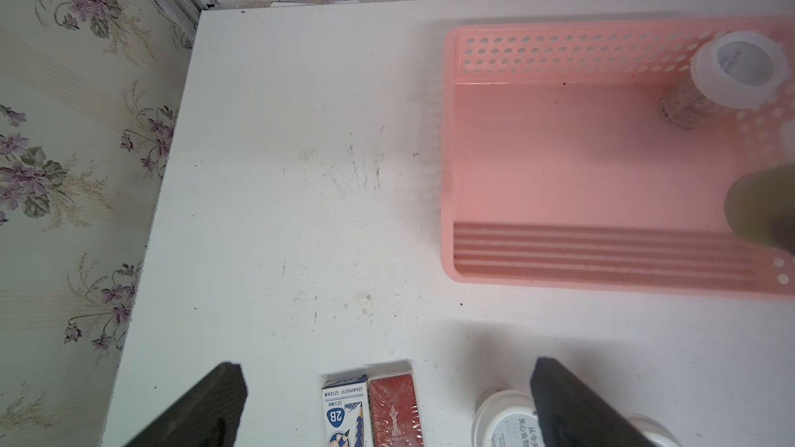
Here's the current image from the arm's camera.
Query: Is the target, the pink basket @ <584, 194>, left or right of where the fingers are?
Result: right
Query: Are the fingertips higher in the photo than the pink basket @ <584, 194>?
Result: no
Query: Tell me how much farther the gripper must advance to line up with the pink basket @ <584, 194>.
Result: 254mm
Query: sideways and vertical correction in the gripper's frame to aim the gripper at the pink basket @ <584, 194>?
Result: 223mm to the right / 64mm down
